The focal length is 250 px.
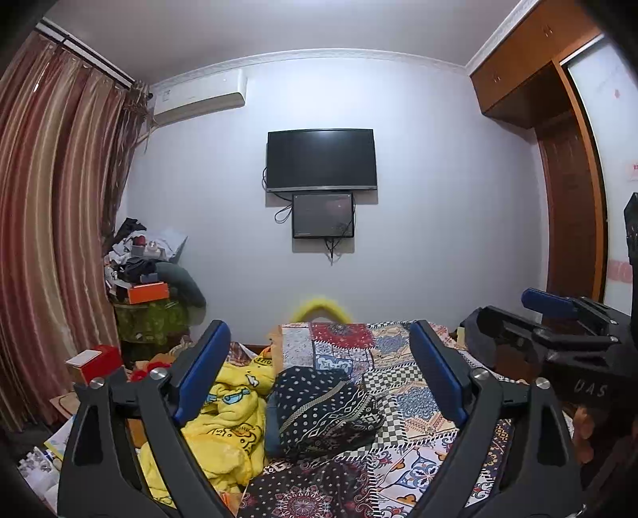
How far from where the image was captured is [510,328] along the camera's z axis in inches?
4.14

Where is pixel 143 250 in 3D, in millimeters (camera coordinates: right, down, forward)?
(-1187, -49, 1341)

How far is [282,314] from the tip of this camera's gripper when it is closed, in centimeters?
159.3

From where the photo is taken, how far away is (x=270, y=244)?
1.632 meters

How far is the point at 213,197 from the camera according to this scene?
1.619 m

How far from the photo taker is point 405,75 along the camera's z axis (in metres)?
1.517

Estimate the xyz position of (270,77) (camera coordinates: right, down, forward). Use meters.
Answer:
(-0.390, -1.441, 1.547)

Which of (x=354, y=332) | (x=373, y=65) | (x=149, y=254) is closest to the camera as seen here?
(x=354, y=332)

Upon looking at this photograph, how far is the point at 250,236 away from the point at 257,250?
10.8 centimetres

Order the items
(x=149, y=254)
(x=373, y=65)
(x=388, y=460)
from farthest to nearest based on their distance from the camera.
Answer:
(x=373, y=65), (x=149, y=254), (x=388, y=460)

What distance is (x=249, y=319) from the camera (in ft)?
5.466

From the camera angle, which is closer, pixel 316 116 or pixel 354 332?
pixel 354 332

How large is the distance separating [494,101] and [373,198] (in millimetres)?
1379

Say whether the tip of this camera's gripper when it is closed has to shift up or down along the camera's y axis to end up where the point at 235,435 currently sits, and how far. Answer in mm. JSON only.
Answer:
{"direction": "down", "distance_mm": 351}

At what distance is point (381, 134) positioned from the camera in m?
1.562

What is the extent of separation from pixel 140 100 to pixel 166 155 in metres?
0.700

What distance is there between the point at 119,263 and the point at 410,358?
1842 millimetres

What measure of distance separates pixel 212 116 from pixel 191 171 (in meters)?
0.482

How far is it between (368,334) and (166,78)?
102.48 inches

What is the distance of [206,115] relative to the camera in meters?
1.584

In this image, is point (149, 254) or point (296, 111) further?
point (296, 111)

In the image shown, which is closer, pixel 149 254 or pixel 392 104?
pixel 149 254

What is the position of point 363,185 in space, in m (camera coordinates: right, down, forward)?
(0.282, -0.464, 1.522)

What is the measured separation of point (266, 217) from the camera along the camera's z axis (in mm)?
1621

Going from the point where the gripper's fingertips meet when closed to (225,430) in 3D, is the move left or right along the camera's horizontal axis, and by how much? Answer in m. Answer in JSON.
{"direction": "left", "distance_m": 0.208}

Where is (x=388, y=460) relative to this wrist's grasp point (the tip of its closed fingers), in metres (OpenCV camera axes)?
(0.127, 0.338, 0.192)

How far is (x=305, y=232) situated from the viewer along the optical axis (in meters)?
1.543
